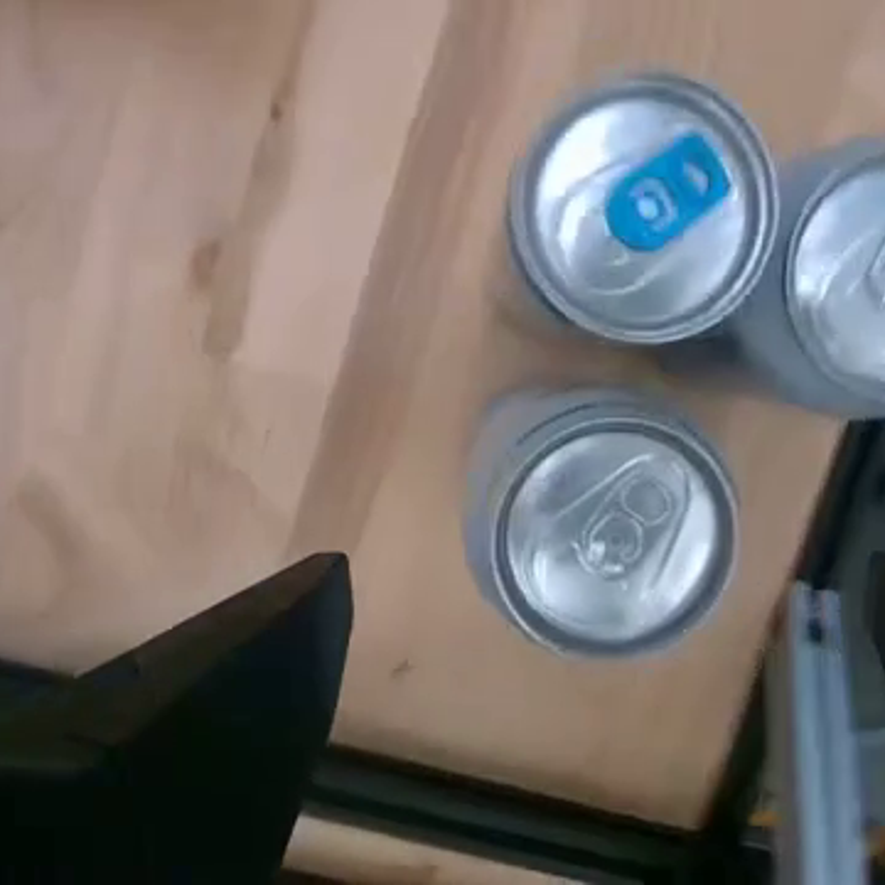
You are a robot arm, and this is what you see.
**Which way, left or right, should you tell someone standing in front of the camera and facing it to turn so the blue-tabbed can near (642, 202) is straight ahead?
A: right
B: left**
B: left

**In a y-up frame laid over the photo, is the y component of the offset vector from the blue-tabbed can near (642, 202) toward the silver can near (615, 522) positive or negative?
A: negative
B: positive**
A: negative

